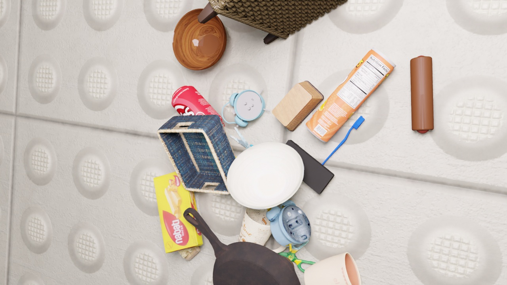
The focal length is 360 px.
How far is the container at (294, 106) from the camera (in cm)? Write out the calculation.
Endpoints: (314, 86), (280, 122)
True size ≈ 11.2 cm
Size in pixels = √((314 - 280)² + (122 - 86)²) = 50 px
Distance = focal length · true size / size in pixels = 360 · 11.2 / 50 = 80.6 cm
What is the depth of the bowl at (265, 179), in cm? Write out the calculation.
Endpoints: (226, 175), (304, 175)
True size ≈ 17.5 cm
Size in pixels = 304 - 226 = 78 px
Distance = focal length · true size / size in pixels = 360 · 17.5 / 78 = 80.8 cm
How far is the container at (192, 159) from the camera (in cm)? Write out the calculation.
Endpoints: (196, 115), (196, 191)
True size ≈ 18.3 cm
Size in pixels = 191 - 115 = 76 px
Distance = focal length · true size / size in pixels = 360 · 18.3 / 76 = 86.7 cm
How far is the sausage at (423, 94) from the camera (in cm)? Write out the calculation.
Endpoints: (421, 55), (422, 133)
True size ≈ 15.4 cm
Size in pixels = √((422 - 421)² + (133 - 55)²) = 78 px
Distance = focal length · true size / size in pixels = 360 · 15.4 / 78 = 71.1 cm
